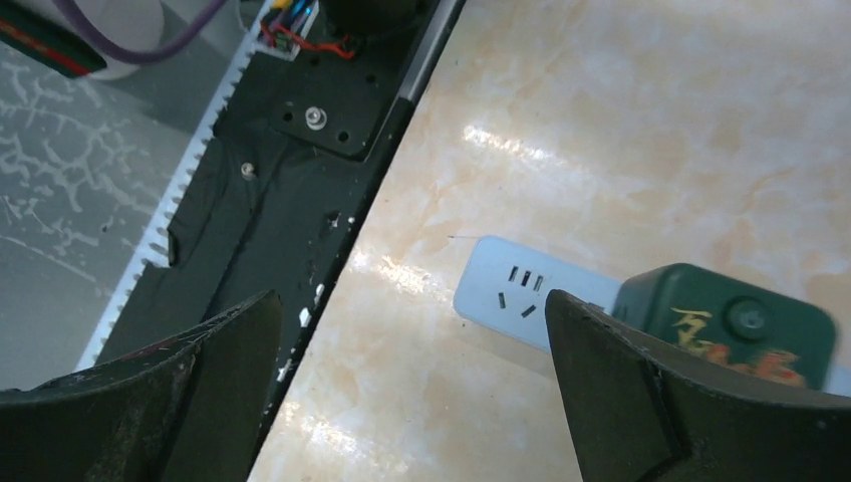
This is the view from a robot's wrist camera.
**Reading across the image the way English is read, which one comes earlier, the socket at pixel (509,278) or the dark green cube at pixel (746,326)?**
the socket

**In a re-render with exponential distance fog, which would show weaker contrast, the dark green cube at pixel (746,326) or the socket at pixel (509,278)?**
the socket

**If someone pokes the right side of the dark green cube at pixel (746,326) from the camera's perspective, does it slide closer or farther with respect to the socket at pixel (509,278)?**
closer

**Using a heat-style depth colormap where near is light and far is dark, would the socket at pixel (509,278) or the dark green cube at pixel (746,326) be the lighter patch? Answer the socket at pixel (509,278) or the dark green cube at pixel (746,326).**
the dark green cube

